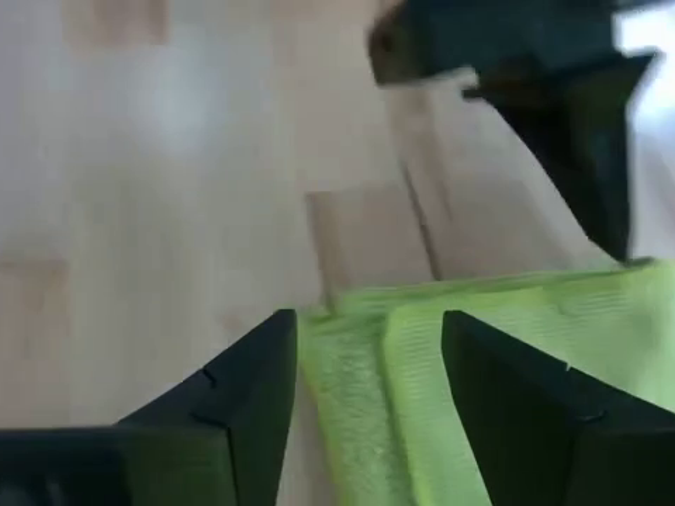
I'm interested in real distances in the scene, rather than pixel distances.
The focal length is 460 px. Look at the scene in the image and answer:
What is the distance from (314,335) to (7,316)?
10.5cm

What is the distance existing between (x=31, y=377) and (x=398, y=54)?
15.0 cm

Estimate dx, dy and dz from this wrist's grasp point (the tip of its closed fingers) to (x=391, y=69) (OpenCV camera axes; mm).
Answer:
(2, -63, 2)

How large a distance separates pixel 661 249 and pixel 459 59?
15.9 centimetres

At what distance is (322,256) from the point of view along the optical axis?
0.179m

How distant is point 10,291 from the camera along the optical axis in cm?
15.7

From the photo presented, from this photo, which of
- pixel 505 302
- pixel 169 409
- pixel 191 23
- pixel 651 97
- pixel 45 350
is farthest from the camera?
pixel 651 97

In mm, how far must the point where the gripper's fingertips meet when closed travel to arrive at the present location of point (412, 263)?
78

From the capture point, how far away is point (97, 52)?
0.640 ft

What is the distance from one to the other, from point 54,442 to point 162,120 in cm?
17.7

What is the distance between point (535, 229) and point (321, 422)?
4.75 inches

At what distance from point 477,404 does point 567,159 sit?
0.299ft

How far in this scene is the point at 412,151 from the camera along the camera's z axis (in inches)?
7.96

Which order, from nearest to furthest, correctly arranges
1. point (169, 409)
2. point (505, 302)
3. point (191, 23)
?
point (169, 409) → point (505, 302) → point (191, 23)

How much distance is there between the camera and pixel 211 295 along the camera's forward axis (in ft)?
0.550

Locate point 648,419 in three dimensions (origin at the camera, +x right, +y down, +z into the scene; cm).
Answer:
(4.2, 2.2, 6.1)

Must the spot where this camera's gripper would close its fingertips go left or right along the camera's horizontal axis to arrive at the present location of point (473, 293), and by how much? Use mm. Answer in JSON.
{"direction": "right", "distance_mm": 41}

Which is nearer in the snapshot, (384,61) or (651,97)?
(384,61)

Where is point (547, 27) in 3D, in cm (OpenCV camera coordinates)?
(5.2, -5.6, 11.3)

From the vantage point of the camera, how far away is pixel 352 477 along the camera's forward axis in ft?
0.504

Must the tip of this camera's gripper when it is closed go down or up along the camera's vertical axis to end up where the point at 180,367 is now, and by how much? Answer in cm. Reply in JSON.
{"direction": "down", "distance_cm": 2.1}

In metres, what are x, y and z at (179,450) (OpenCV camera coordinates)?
(-0.014, 0.018, 0.041)

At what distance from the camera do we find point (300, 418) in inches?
6.21

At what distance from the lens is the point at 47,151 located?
0.580ft

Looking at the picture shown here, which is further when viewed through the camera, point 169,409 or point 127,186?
point 127,186

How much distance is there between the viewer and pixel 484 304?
174mm

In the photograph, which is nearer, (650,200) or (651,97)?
(650,200)
